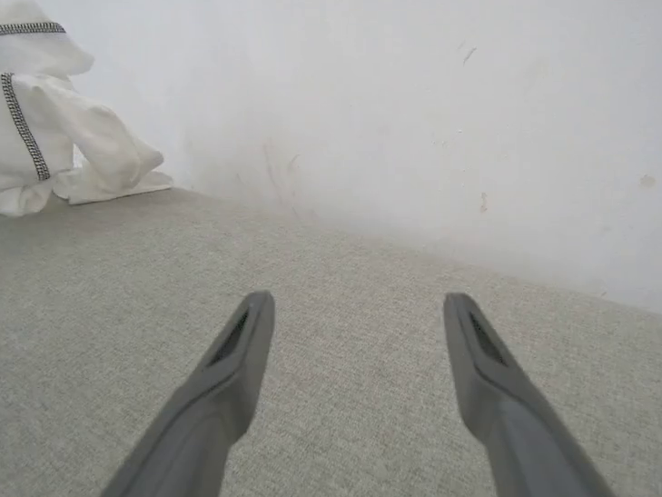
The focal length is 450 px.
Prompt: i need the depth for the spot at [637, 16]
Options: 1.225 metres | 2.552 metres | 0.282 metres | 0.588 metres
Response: 0.282 metres

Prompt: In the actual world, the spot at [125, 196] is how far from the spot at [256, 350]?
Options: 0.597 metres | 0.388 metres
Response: 0.388 metres

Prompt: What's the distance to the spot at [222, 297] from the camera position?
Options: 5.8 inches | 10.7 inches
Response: 10.7 inches

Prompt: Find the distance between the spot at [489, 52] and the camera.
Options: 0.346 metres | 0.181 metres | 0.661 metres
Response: 0.346 metres

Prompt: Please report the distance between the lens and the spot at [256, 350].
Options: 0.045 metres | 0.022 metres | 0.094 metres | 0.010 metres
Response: 0.094 metres

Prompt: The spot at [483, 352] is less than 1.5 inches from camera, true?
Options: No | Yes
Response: No

